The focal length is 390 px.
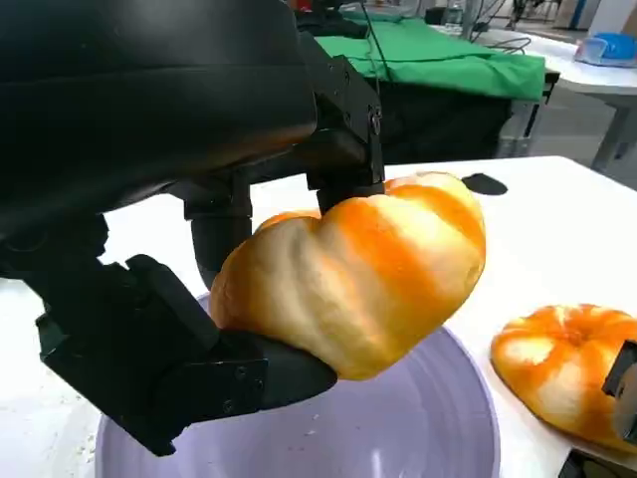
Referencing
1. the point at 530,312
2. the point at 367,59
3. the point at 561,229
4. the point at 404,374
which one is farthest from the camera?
the point at 367,59

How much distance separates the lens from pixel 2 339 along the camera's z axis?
0.846ft

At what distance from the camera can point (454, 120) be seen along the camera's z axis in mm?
724

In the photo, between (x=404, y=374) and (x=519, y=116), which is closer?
(x=404, y=374)

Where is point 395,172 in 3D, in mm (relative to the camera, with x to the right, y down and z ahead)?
(93, -88, 508)

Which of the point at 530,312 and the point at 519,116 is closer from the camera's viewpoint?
the point at 530,312

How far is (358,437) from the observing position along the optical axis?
206 mm

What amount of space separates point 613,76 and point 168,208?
0.893 metres

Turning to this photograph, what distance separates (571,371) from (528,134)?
669 millimetres

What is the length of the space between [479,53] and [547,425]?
696 mm

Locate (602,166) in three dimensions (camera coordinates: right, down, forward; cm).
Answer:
(65.1, -17.3, 90.5)

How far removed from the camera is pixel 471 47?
0.775 m

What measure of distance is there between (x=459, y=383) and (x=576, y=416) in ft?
0.195

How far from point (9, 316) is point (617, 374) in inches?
14.80

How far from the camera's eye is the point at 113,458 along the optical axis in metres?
0.172

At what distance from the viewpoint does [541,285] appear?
0.330 metres

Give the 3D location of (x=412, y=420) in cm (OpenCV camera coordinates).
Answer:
(4.9, 9.9, 21.4)

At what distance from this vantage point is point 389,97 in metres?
0.697

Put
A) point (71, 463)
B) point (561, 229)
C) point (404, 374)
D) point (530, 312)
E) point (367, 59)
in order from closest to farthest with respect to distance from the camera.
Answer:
point (71, 463), point (404, 374), point (530, 312), point (561, 229), point (367, 59)

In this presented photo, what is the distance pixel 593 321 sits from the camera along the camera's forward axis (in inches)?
9.75

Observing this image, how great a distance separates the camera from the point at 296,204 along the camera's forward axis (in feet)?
1.425

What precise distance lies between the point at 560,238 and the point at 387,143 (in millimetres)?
400

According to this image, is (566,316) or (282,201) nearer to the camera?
(566,316)
